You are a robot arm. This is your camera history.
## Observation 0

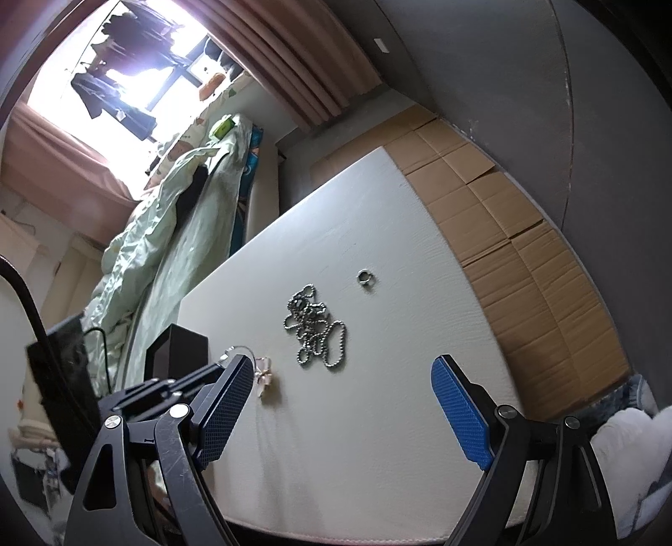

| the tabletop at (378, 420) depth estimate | 15.1 cm |
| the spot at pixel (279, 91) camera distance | 110.8 cm |
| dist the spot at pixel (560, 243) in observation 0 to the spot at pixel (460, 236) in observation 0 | 28.1 cm |
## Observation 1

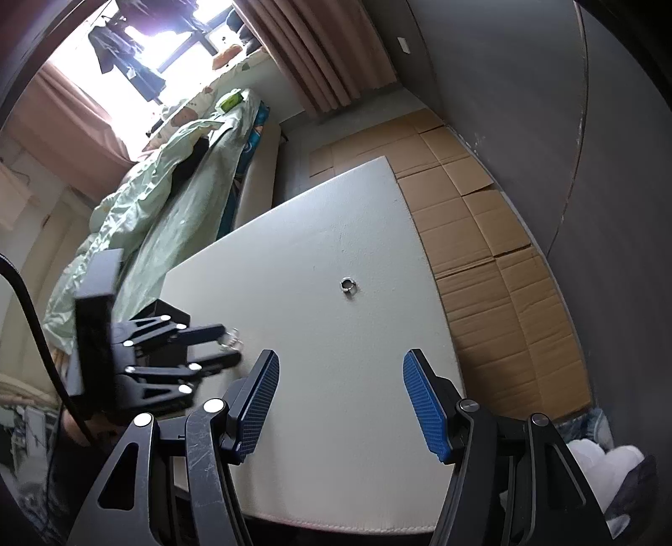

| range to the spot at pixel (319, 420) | 17.9 cm |
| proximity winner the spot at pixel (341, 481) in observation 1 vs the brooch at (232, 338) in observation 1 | the spot at pixel (341, 481) in observation 1 |
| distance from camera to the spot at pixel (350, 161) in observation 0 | 107.4 cm |
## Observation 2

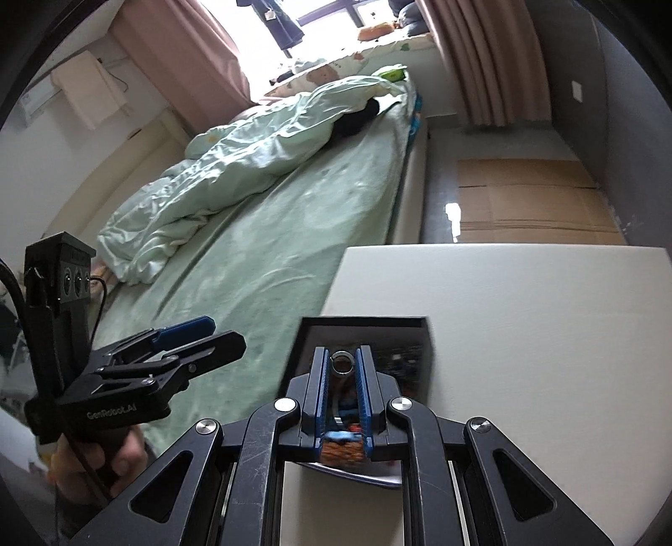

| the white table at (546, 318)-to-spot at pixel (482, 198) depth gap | 68.2 cm |
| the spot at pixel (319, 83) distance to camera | 123.8 cm |
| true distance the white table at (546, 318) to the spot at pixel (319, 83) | 171.9 cm |
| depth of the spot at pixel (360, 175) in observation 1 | 27.5 cm |
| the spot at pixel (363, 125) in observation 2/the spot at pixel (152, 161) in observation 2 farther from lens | the spot at pixel (152, 161) in observation 2 |
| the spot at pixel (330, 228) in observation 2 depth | 37.3 cm |
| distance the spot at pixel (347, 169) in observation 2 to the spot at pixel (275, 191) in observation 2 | 17.5 cm |
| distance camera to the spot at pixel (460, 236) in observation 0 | 63.4 cm |
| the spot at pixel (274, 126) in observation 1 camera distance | 125.2 cm |
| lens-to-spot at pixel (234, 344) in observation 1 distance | 23.5 cm |
